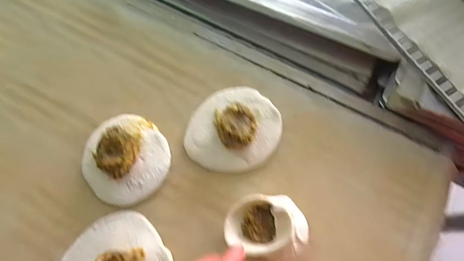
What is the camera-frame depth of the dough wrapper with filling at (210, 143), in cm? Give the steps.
Edges: (185, 128), (283, 128)
True size across the line of sight ≈ 9.9 cm
Size in the image = 283 − 185 = 98 px
Focal length ≈ 330 px
Depth = focal length × true size ÷ size in the image = 330 × 9.9 ÷ 98 = 33.3 cm
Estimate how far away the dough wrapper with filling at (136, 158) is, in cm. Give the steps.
Edges: (126, 113), (126, 206)
True size across the line of sight ≈ 9.2 cm
Size in the image = 206 − 113 = 93 px
Depth = focal length × true size ÷ size in the image = 330 × 9.2 ÷ 93 = 32.6 cm
